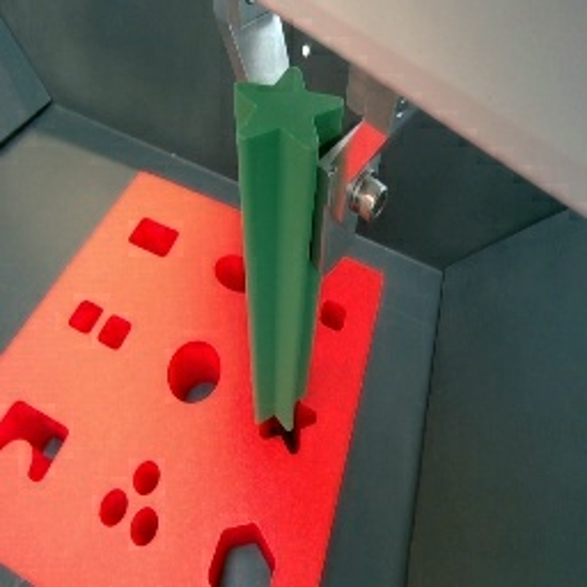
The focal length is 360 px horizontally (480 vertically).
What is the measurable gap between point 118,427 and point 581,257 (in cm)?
33.3

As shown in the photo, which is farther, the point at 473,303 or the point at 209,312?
the point at 473,303

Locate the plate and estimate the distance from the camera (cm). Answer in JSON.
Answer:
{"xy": [322, 496], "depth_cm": 21.2}

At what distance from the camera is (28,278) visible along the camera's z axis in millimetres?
326

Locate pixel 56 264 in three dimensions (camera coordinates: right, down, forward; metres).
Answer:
(-0.218, -0.020, 0.335)

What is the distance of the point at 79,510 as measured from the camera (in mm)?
199

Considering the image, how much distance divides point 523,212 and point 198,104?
32.4 cm

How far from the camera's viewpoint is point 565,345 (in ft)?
0.781

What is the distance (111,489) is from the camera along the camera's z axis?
0.205 m

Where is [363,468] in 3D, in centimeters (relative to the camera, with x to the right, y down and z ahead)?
(5.8, 10.0, 27.0)

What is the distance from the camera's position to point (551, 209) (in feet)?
0.994

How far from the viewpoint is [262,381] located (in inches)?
7.43

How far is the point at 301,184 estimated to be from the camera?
11.4cm

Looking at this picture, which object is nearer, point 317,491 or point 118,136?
point 317,491

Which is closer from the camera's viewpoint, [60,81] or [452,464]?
[452,464]

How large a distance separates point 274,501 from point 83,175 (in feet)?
1.114

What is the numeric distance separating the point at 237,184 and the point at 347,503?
0.269 m

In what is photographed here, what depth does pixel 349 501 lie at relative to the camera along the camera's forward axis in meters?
0.259
